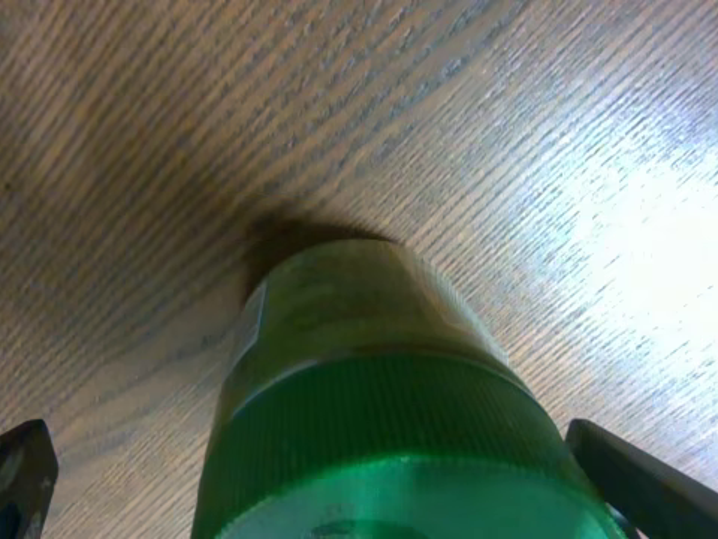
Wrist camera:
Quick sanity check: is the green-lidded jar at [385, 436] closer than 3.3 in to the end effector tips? yes
